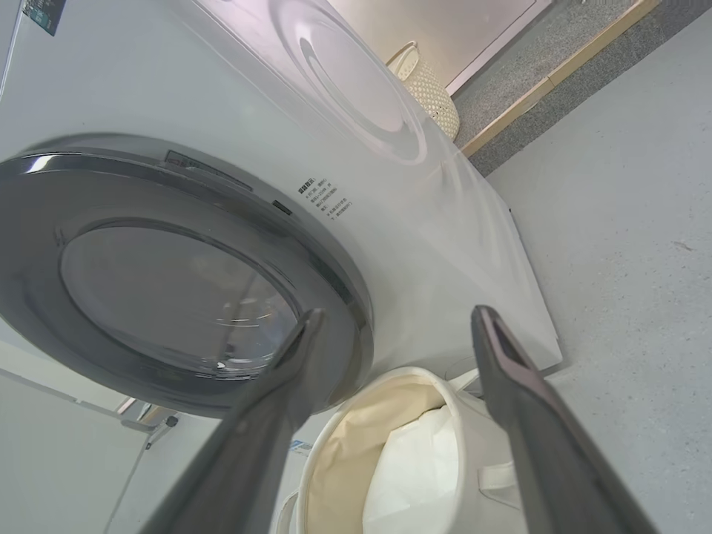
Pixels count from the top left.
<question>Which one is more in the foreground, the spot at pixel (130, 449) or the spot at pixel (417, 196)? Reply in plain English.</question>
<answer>The spot at pixel (417, 196), I think.</answer>
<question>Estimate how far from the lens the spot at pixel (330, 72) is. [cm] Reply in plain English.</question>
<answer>44.4 cm from the camera.</answer>
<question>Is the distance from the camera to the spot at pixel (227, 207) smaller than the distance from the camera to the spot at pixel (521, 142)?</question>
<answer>Yes.</answer>
